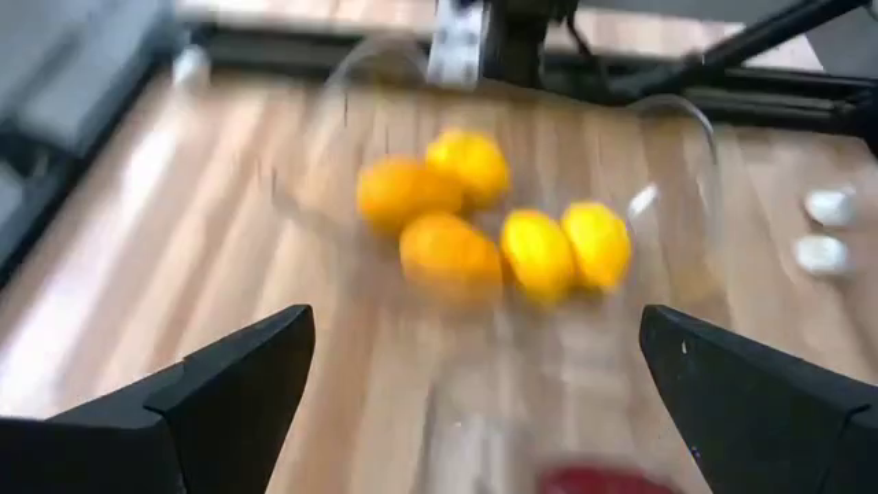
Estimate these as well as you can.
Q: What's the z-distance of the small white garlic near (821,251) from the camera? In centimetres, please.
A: about 35.2 centimetres
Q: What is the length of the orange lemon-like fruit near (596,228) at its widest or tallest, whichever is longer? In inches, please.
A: about 2.6 inches
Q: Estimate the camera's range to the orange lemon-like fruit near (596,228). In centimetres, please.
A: about 31.4 centimetres
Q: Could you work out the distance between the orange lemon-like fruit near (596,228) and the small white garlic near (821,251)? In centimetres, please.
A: about 19.9 centimetres
